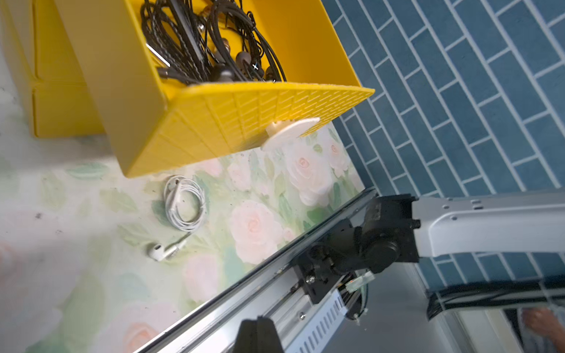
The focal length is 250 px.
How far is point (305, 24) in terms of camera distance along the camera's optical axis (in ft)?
0.726

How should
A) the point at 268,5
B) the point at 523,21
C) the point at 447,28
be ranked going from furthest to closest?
the point at 447,28
the point at 523,21
the point at 268,5

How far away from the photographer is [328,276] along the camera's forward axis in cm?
41.1

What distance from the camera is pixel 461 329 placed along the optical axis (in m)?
0.705

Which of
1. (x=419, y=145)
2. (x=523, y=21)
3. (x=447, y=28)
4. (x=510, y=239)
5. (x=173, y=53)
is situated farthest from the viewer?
(x=419, y=145)

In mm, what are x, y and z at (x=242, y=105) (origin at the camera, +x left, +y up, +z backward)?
(17, 28, -103)

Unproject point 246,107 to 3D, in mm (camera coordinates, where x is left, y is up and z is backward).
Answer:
(16, 28, -109)

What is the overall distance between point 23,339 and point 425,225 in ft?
1.331

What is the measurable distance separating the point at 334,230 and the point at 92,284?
384 millimetres

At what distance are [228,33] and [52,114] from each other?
164 mm

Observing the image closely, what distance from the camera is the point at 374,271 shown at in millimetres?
384

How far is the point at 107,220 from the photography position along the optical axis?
22.5cm

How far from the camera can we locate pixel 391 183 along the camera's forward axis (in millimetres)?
687

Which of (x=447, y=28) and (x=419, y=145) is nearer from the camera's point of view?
(x=447, y=28)

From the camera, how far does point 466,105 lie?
568 millimetres

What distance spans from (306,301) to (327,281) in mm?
52

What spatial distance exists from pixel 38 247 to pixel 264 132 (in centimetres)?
20.8

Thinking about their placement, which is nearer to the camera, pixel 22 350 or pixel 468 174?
pixel 22 350

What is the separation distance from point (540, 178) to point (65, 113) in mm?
760

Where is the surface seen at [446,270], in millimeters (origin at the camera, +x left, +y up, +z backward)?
(-392, -214, -639)

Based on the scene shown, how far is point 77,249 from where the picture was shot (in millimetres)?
200

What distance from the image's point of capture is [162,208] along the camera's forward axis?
268 mm

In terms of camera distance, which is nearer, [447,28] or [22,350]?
[22,350]
